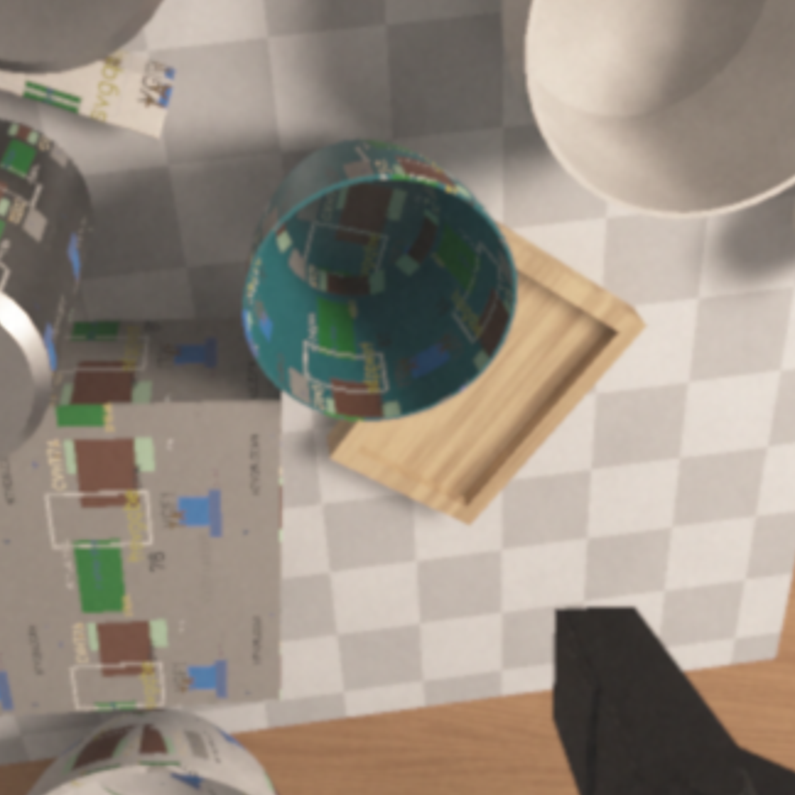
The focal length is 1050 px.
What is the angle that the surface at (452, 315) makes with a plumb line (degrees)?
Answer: 11°.
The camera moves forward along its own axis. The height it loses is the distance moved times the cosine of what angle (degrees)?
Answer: 34°.
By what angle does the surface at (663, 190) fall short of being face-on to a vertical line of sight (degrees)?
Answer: 87°.
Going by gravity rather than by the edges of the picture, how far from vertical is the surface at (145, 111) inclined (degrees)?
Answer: 90°.
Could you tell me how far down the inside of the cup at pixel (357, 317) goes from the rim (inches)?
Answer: 3 in.
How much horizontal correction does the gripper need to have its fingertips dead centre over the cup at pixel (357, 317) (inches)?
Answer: 3 in.
